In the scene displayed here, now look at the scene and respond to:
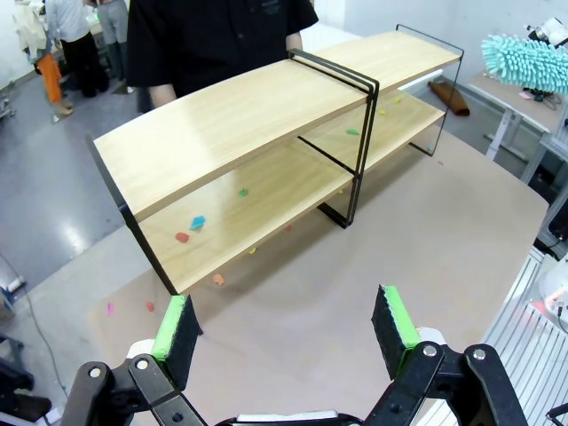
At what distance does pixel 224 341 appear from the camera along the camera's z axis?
1.872 feet

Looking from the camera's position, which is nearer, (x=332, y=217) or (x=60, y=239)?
(x=332, y=217)

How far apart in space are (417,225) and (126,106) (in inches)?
111.74

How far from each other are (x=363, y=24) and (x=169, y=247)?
2416 mm

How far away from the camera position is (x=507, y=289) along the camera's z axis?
61.3 cm

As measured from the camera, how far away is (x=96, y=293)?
1.454m

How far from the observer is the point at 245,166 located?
644 millimetres

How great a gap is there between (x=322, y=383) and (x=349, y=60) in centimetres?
60.6

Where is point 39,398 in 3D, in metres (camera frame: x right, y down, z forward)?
(-1.140, 0.841, 1.009)

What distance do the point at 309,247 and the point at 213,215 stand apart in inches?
9.61

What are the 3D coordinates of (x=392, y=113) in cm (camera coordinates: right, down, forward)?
(28.5, -27.3, 78.0)

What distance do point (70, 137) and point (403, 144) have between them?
9.363ft

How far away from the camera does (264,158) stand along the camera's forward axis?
26.03 inches

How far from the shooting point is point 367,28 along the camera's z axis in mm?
2210

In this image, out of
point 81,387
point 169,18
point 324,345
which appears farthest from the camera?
point 169,18

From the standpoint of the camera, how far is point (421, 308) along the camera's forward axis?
60.3 cm

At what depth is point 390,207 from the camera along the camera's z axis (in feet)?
2.557

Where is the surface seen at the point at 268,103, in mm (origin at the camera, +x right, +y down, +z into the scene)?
(-23, -169, 457)

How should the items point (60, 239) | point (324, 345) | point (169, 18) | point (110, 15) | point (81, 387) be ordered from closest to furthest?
point (81, 387), point (324, 345), point (169, 18), point (60, 239), point (110, 15)

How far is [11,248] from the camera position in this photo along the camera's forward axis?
163.2 centimetres

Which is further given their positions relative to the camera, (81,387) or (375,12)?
(375,12)

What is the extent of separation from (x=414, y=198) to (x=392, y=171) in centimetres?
11.0

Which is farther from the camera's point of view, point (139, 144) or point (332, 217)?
point (332, 217)
